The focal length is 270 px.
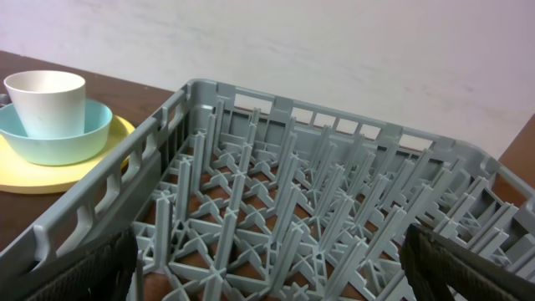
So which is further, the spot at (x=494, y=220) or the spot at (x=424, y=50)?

The spot at (x=424, y=50)

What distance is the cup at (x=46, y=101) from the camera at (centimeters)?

29.8 cm

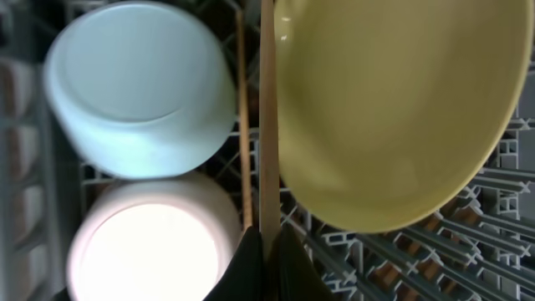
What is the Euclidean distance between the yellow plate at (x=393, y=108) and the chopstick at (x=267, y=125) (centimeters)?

8.8 cm

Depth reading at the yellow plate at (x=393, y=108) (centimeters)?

15.8 cm

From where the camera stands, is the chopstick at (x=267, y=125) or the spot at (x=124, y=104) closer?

The chopstick at (x=267, y=125)

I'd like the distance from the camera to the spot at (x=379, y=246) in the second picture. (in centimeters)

24.0 cm

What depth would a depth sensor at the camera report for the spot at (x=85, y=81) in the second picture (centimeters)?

14.5 cm

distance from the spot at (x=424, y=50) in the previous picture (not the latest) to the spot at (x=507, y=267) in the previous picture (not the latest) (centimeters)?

39.5 cm

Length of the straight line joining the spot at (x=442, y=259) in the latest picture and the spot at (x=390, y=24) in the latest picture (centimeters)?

27.7 cm

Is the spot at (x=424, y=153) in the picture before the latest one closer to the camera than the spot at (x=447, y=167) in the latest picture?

Nope

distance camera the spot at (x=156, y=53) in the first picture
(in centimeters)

57.4 cm

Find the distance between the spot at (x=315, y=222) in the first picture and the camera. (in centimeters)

33.3 cm

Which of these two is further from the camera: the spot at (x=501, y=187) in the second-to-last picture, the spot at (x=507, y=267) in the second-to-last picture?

The spot at (x=501, y=187) in the second-to-last picture

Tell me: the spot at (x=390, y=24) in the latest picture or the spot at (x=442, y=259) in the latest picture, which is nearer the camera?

The spot at (x=390, y=24) in the latest picture

